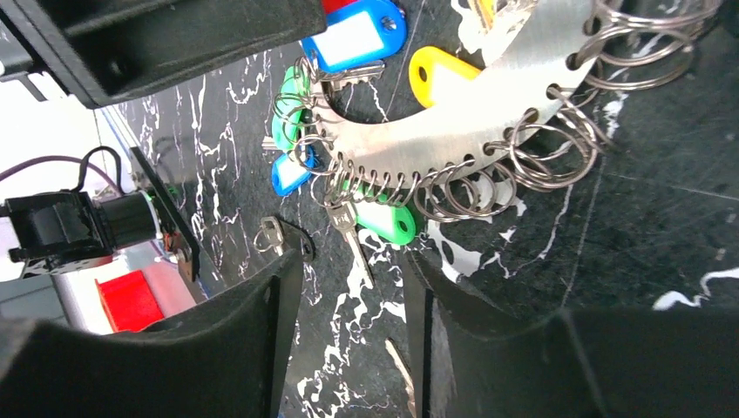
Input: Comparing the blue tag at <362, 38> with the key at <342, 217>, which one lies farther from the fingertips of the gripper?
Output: The blue tag
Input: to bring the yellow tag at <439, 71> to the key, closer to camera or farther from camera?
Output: Farther
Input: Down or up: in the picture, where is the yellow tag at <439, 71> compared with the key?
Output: Up
